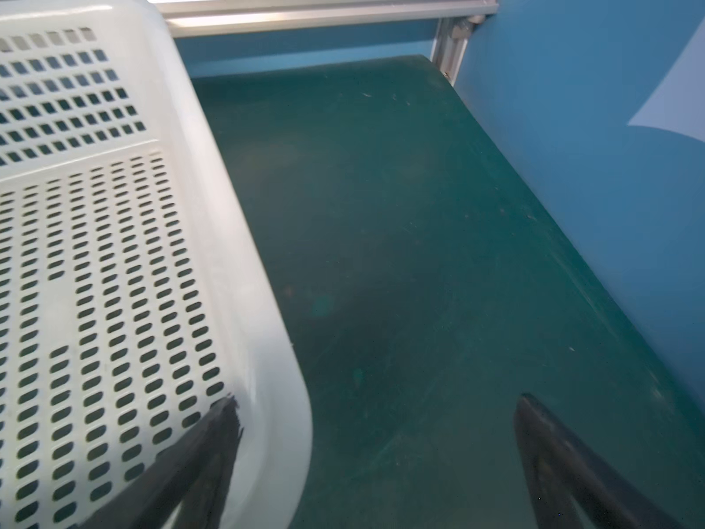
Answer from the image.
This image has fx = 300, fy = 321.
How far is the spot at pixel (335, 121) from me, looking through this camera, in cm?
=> around 33.1 cm
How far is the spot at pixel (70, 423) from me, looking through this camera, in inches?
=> around 7.4 in
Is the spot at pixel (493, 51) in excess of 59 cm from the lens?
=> no
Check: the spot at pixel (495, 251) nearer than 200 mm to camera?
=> no
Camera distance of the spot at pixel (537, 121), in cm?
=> around 30.4 cm
